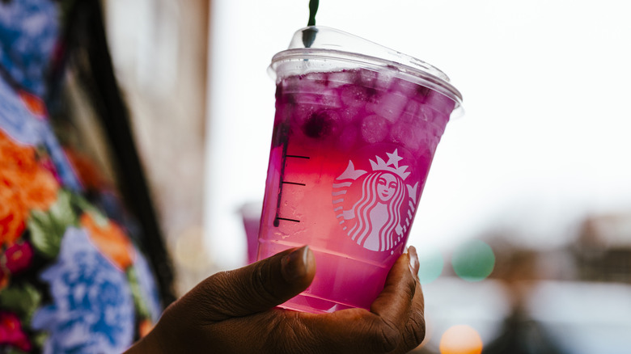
<question>For the log: distance between the pink drink @ x=348, y=173 and the clear dome lid @ x=362, y=56?</question>
<answer>roughly 6.0 centimeters</answer>
<question>By how much does the camera's distance to the surface at x=7, y=125 exceed its distance to the surface at x=368, y=79?</question>
<answer>Around 7.7 centimeters, I think.</answer>
<question>So how far away from us is the pink drink @ x=348, y=173 in this picture?</question>
<answer>It's about 27.2 centimeters away.</answer>
<question>How far away from the viewer does the clear dome lid @ x=362, y=56 sit?</question>
<answer>It's 28.3 centimeters away.</answer>
